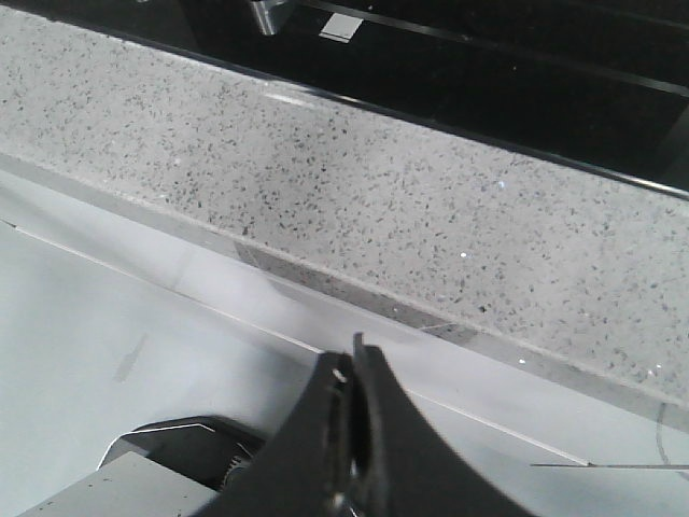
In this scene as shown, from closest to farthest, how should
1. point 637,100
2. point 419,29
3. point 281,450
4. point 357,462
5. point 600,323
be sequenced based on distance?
point 281,450 → point 357,462 → point 600,323 → point 637,100 → point 419,29

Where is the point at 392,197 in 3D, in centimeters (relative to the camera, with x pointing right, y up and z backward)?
(2.4, 2.3, -24.7)

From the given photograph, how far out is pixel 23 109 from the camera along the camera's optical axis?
0.960 ft

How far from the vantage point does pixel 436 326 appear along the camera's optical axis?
0.234 meters

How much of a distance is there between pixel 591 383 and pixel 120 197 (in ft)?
0.751

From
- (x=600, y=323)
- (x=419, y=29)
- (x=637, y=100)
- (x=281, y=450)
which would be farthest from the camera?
(x=419, y=29)

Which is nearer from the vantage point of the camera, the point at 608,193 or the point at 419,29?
the point at 608,193

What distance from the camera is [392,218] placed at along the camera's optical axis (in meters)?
0.243

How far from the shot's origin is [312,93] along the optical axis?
27.3 cm

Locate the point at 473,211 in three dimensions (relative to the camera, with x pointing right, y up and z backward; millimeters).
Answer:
(60, 16, -240)

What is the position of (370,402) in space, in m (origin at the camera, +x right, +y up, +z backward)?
(0.005, -0.026, -0.089)

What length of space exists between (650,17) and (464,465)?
0.272m

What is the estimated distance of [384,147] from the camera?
10.16 inches

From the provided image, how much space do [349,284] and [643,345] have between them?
0.392ft

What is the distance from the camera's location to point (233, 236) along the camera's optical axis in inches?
9.80

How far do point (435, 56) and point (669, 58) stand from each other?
0.108 m

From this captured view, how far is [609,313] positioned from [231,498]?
0.635 feet

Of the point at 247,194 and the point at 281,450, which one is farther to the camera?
the point at 247,194

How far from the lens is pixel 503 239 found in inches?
9.17

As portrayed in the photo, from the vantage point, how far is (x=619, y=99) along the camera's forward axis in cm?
24.6

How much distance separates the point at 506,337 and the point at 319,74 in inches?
6.24

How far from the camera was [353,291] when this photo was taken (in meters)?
0.239
